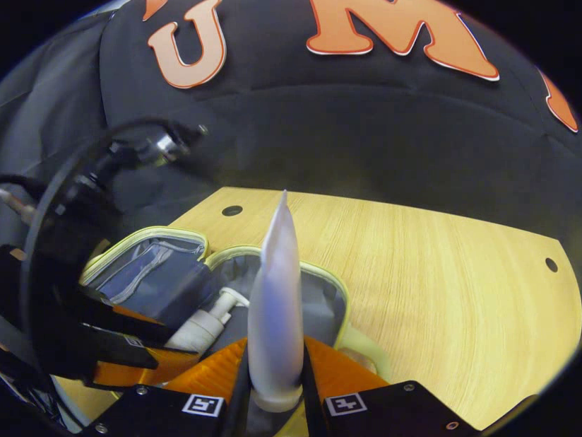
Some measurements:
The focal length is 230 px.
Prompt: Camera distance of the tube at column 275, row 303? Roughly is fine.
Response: 0.09 m or so.

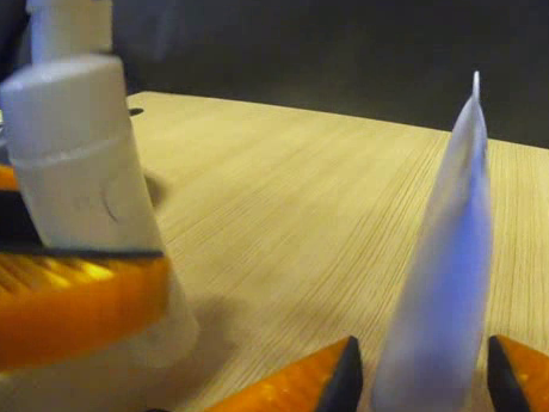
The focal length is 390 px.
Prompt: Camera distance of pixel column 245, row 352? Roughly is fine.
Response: 0.22 m or so.

